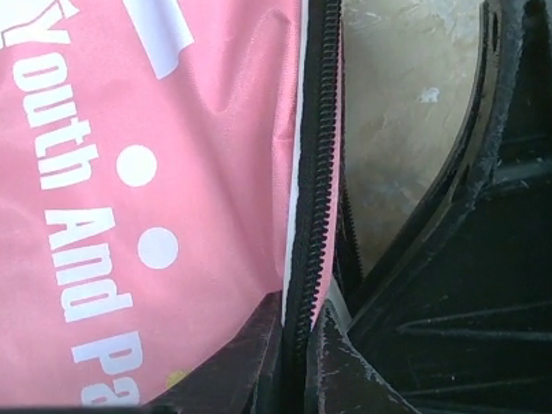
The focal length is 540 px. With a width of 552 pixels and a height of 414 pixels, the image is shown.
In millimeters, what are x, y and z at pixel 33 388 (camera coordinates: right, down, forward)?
(-67, 51, 154)

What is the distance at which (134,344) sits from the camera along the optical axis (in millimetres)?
152

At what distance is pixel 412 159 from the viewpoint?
216mm

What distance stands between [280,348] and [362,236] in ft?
0.373

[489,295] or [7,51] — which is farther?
[7,51]

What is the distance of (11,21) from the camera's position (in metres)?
0.180

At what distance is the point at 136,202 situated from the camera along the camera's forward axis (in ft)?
0.523

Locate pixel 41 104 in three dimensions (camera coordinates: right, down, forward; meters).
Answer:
(-0.072, -0.031, 0.172)

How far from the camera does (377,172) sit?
21.2 cm

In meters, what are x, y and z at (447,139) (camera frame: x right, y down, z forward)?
(0.072, -0.029, 0.220)

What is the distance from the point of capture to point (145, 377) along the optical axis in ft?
0.491

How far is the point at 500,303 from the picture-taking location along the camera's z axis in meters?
0.125

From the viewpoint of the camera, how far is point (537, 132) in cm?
10.4

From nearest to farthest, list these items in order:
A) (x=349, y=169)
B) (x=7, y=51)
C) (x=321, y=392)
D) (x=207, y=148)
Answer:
(x=321, y=392)
(x=207, y=148)
(x=7, y=51)
(x=349, y=169)

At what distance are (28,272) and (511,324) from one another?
0.444 ft

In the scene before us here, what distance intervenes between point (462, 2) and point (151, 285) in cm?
17.6

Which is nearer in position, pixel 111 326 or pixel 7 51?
pixel 111 326

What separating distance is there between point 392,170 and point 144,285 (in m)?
0.109

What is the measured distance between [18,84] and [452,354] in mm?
153

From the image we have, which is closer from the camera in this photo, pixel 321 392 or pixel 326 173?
pixel 321 392

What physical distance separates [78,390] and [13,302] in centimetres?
3.3

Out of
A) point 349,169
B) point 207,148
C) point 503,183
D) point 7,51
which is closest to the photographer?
point 503,183

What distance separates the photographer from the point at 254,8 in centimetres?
14.9
